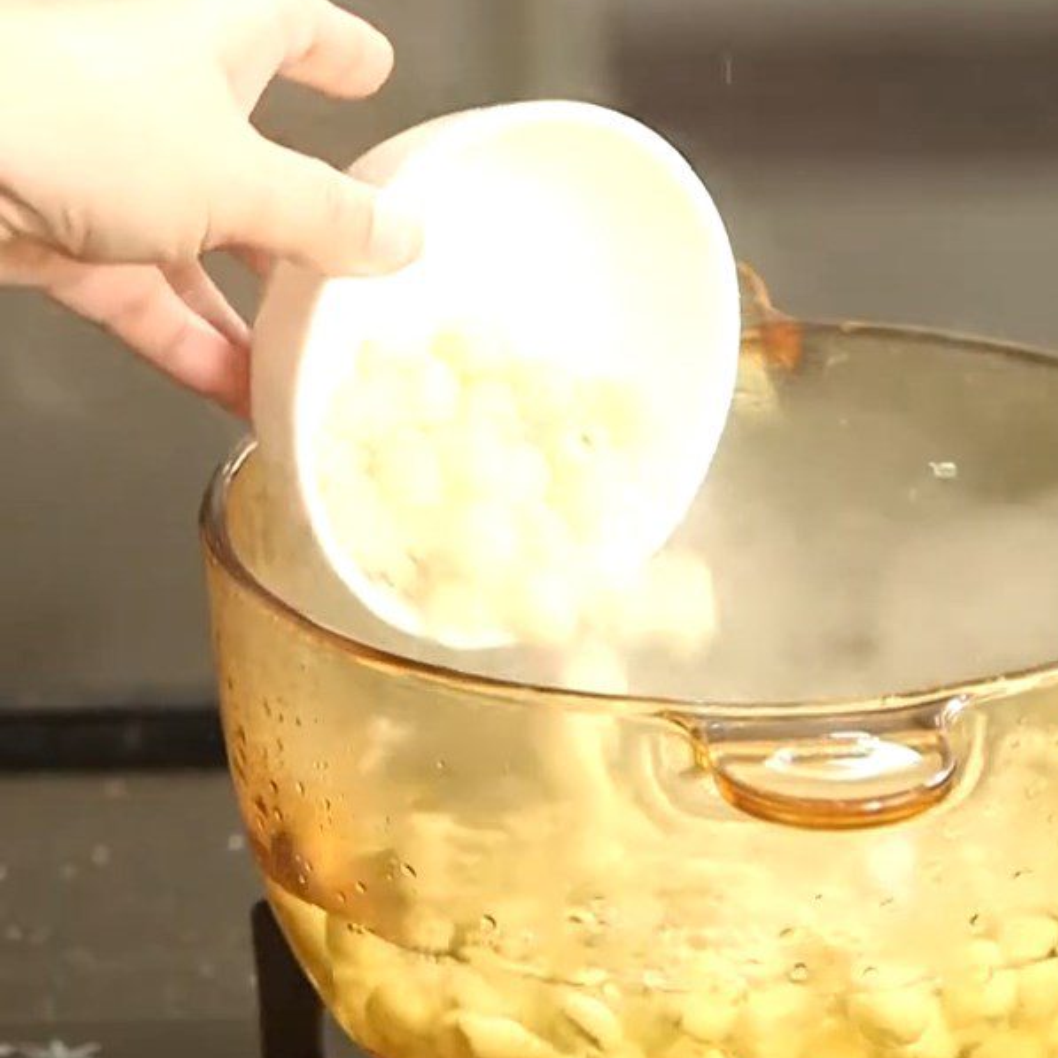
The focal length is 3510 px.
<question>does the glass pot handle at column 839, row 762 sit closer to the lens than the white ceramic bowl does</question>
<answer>yes</answer>
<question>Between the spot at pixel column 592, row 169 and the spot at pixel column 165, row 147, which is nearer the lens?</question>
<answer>spot at pixel column 165, row 147</answer>
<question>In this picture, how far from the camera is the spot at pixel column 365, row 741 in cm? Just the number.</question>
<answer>66.9</answer>
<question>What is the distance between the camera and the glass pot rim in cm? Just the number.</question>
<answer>62.0</answer>
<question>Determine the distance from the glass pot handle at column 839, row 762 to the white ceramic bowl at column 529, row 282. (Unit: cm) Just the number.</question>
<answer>17.7</answer>
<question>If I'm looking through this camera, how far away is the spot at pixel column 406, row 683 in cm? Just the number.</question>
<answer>64.7</answer>
